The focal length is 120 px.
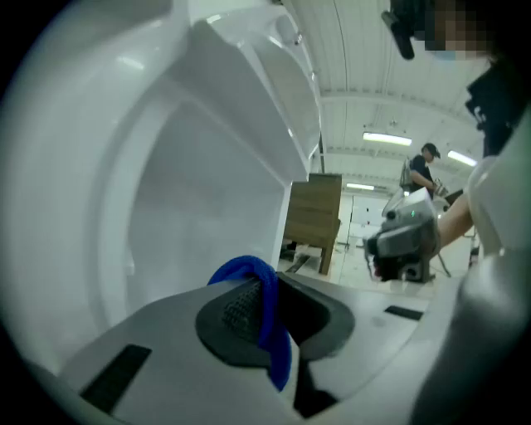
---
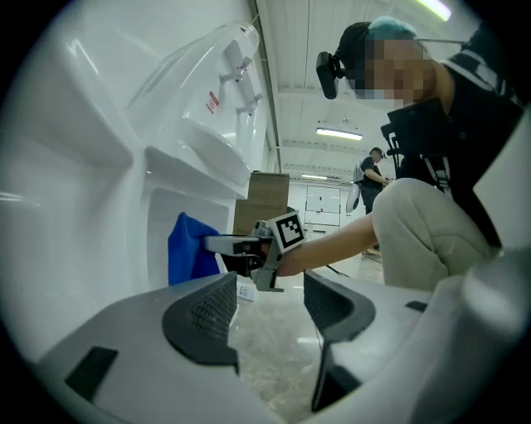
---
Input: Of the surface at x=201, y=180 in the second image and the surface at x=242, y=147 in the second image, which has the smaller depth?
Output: surface at x=201, y=180 in the second image
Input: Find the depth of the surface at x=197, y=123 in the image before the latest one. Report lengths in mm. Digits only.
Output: 91
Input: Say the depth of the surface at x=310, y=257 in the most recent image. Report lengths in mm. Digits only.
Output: 238
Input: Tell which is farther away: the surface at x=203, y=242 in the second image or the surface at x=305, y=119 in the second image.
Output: surface at x=305, y=119 in the second image
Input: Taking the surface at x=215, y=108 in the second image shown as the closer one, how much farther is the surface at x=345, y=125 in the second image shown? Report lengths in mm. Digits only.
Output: 1831
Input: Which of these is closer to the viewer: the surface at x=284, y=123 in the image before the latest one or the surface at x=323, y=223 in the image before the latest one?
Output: surface at x=284, y=123 in the image before the latest one
